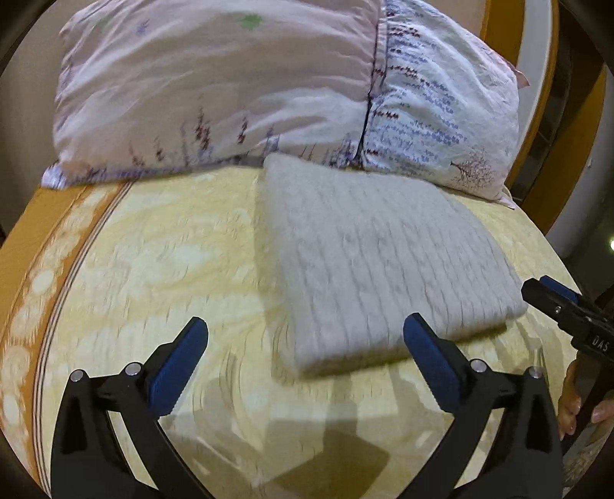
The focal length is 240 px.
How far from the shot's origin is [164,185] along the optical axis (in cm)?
26.4

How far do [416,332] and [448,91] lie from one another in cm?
37.8

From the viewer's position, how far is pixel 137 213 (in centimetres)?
21.7

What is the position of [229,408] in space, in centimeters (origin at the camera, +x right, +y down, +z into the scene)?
(-4.4, 9.1, 10.9)

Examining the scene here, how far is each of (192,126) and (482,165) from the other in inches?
18.80

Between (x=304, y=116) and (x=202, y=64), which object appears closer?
(x=202, y=64)

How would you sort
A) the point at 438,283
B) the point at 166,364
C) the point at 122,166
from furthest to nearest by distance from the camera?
the point at 122,166 > the point at 438,283 > the point at 166,364

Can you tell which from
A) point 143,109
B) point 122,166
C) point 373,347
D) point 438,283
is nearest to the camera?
point 373,347

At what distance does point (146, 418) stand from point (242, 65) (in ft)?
1.00

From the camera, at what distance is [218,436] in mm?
95

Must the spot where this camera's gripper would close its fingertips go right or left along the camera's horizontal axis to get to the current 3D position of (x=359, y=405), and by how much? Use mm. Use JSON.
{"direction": "right", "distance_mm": 34}

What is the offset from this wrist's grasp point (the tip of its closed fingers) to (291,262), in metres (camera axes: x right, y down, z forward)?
(-0.009, -0.027, 0.019)

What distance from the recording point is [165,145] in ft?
0.79

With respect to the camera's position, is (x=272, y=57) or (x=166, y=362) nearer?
(x=166, y=362)

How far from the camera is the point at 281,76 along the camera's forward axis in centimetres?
23.5

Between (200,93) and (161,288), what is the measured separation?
214 millimetres

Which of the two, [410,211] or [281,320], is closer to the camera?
[281,320]

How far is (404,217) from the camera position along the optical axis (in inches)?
7.62

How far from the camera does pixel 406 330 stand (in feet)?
0.34

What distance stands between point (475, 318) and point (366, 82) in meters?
0.33

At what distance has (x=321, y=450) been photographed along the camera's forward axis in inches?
3.90

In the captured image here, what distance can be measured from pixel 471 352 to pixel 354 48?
0.38 meters

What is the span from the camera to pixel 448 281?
153 millimetres

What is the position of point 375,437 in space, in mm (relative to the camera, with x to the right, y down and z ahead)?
(42, 114, 107)

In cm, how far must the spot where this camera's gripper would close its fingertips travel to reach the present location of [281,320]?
3.6

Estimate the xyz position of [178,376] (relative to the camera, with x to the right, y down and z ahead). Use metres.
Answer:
(-0.049, 0.049, 0.072)

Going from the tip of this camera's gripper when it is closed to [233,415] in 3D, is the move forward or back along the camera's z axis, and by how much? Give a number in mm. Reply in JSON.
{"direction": "back", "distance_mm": 24}
